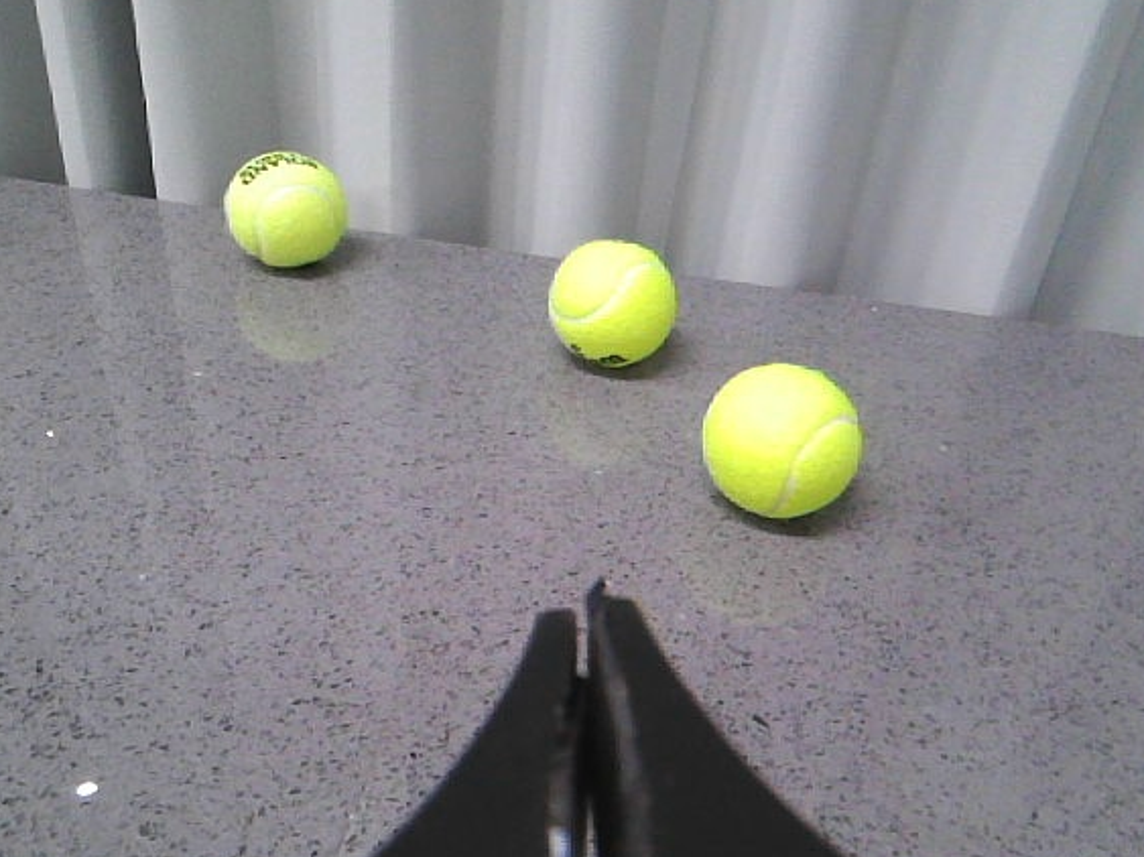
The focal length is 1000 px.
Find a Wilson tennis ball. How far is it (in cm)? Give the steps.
Position in the image: (610, 291)
Edges: (549, 303), (675, 303)
Size in pixels = 675 − 549 = 126 px
True size ≈ 6.6 cm
Depth = focal length × true size ÷ size in pixels = 1000 × 6.6 ÷ 126 = 52.4 cm
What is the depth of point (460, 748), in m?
0.321
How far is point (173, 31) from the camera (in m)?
0.614
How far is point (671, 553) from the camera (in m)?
0.412
